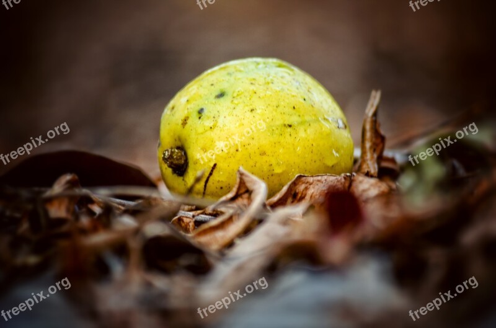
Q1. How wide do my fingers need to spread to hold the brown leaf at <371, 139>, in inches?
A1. 0.3 inches

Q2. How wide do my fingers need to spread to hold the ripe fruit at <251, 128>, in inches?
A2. 1.7 inches

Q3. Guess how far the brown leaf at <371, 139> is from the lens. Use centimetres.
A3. 26.5 centimetres

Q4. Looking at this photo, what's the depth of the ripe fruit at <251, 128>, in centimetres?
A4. 23.4 centimetres

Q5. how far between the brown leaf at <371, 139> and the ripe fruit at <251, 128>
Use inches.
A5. 2.0 inches

